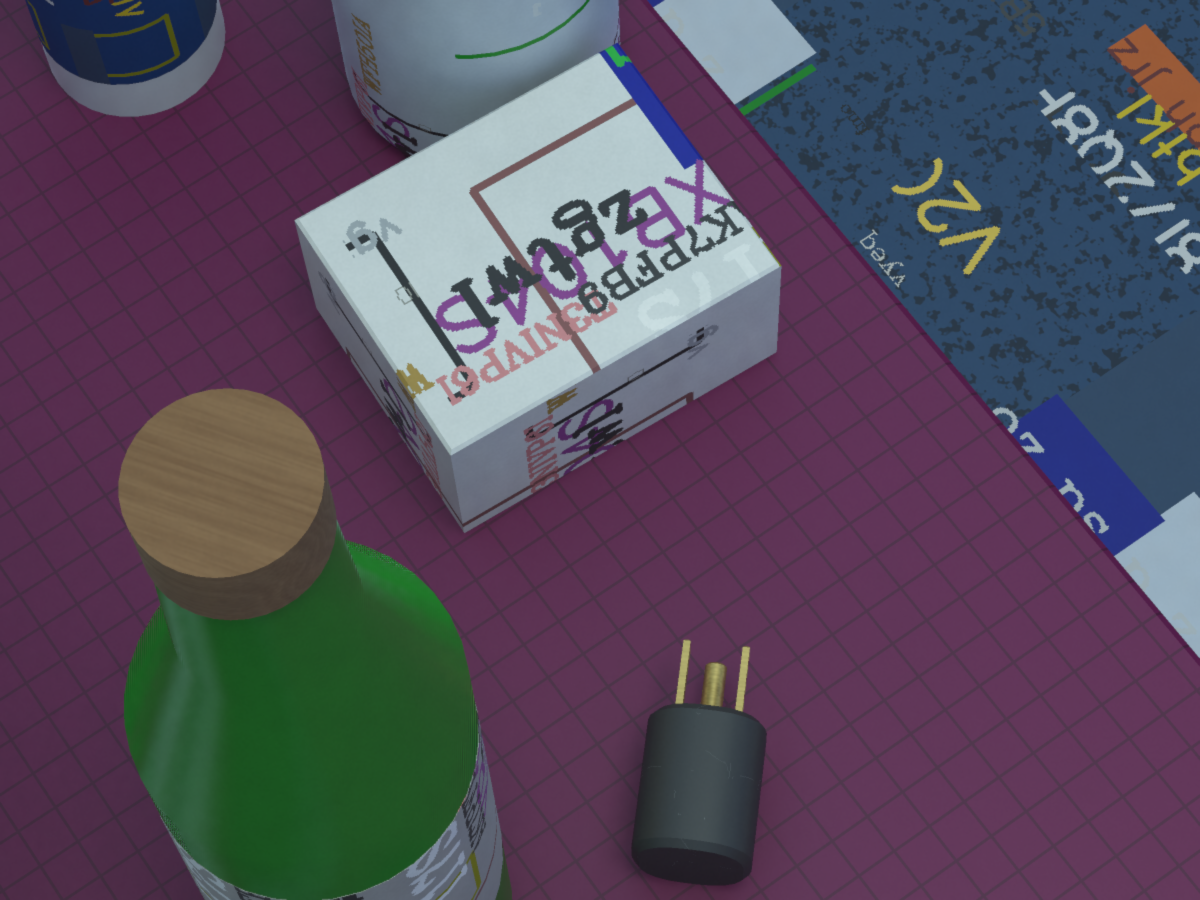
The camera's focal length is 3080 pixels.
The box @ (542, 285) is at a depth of 66.9 cm.
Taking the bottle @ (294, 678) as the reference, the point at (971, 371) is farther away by 93.6 cm.
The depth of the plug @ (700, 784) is 63.8 cm.
